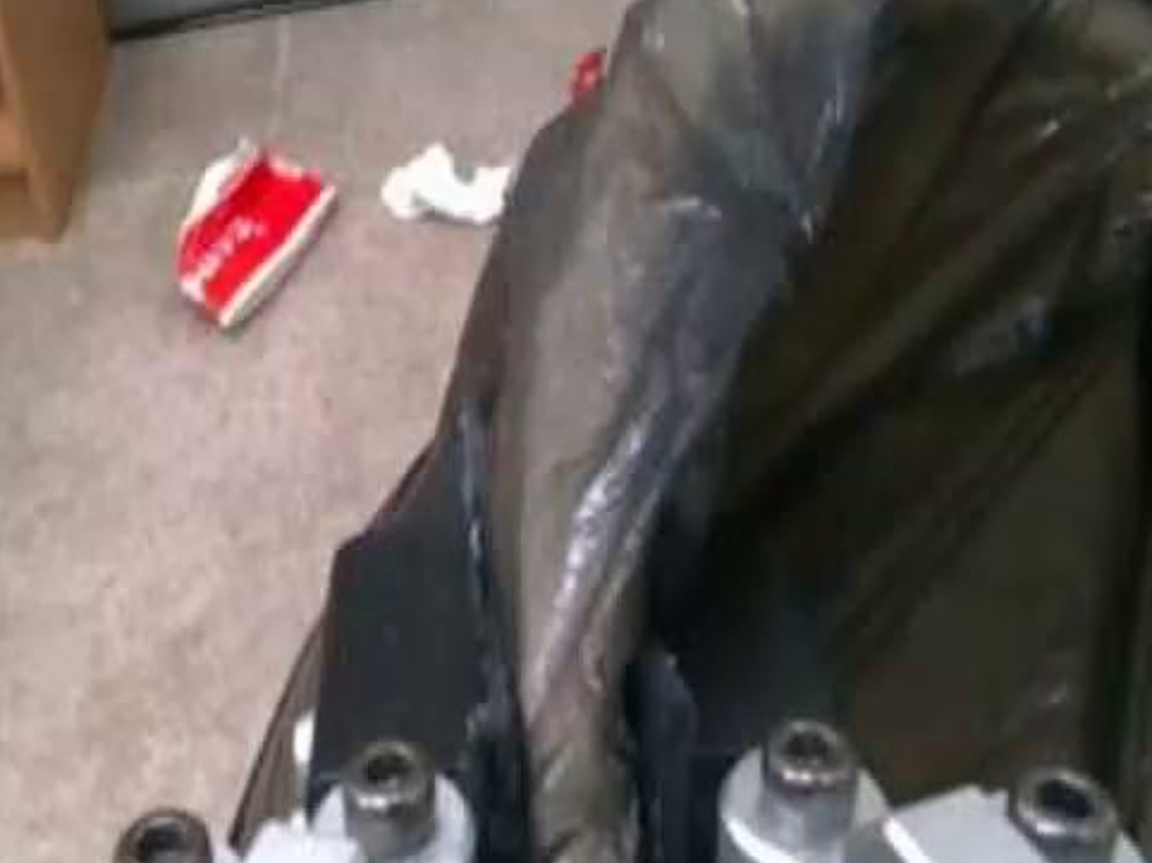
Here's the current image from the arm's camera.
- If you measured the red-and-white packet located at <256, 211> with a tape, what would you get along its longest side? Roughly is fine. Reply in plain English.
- End to end, the red-and-white packet located at <256, 211> spans about 14 centimeters.
